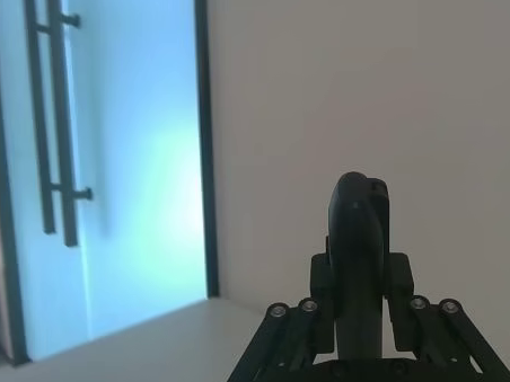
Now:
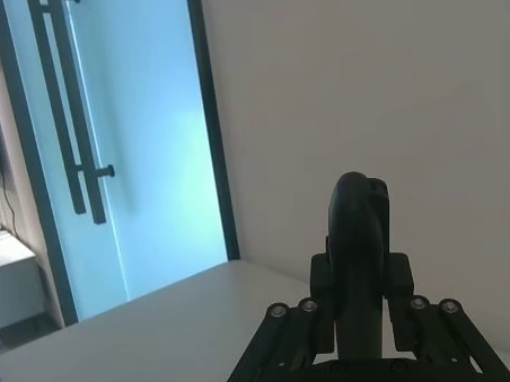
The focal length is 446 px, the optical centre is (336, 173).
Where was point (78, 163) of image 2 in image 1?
[55, 182]
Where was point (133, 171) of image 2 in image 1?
[113, 197]
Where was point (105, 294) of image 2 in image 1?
[64, 320]
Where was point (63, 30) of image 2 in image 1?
[58, 52]
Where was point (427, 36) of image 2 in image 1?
[423, 108]
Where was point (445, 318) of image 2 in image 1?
on the gripper
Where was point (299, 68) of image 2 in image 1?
[299, 120]
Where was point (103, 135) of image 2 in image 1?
[85, 158]
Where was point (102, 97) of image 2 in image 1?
[89, 120]
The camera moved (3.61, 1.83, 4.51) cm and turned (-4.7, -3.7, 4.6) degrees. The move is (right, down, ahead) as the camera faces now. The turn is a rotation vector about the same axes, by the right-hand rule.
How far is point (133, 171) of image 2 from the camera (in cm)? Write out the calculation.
In image 1: (113, 197)
Lens distortion: small
Without the rotation = (113, 197) rotated by (4.7, 3.7, -4.6) degrees = (150, 176)
Parallax in x = 150 − 133 = 17 px
Pixels from centre = 150 − 336 = -186 px
Depth = (focal length × move right − pixels from centre × move ahead) / parallax = (446 × 3.61 − (-186) × 4.51) / 17 = (1610.06 − (-838.86)) / 17 = 2448.92 / 17 = 144.1 cm
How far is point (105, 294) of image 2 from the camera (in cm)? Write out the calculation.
In image 1: (64, 320)
Lens distortion: small
Without the rotation = (64, 320) rotated by (4.7, 3.7, -4.6) degrees = (118, 295)
Parallax in x = 118 − 105 = 13 px
Pixels from centre = 118 − 336 = -218 px
Depth = (focal length × move right − pixels from centre × move ahead) / parallax = (446 × 3.61 − (-218) × 4.51) / 13 = (1610.06 − (-983.18)) / 13 = 2593.24 / 13 = 199.5 cm
